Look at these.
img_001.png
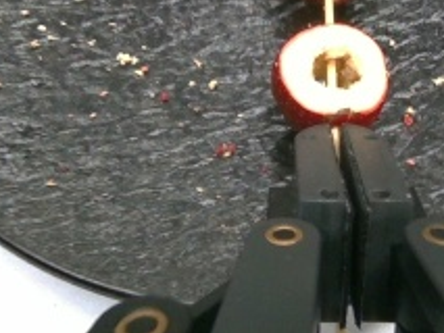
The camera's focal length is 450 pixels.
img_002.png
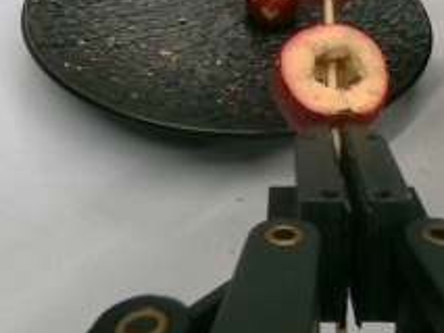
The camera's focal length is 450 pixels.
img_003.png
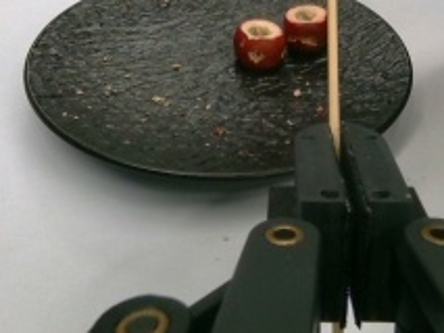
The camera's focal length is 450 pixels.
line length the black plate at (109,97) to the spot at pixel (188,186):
66 mm
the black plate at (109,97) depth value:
239 mm
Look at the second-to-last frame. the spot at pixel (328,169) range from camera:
86 mm
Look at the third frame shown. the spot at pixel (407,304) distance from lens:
70 mm
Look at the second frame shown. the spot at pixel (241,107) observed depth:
194 mm
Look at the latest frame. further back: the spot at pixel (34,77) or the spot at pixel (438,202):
the spot at pixel (34,77)
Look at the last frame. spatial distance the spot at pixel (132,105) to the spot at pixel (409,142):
145 mm
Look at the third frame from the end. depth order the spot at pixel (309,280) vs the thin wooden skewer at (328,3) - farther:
the thin wooden skewer at (328,3)
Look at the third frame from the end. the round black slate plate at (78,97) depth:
132 mm
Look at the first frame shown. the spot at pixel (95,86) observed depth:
133 mm
